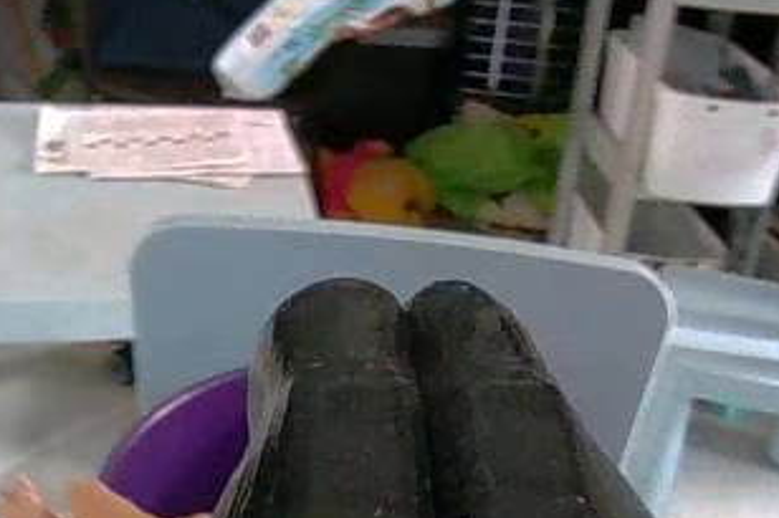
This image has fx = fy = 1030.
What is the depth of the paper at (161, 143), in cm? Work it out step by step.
Actual span ~ 30.6 cm
Edges: (36, 139), (296, 149)
Span in the image = sqrt((296 - 36)**2 + (149 - 139)**2) = 260 px
Distance from the camera = focal length * actual span / span in the image = 1030 * 30.6 / 260 = 121.2 cm
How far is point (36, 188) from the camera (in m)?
1.098
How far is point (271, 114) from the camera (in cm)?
132.7
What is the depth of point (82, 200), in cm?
107.6
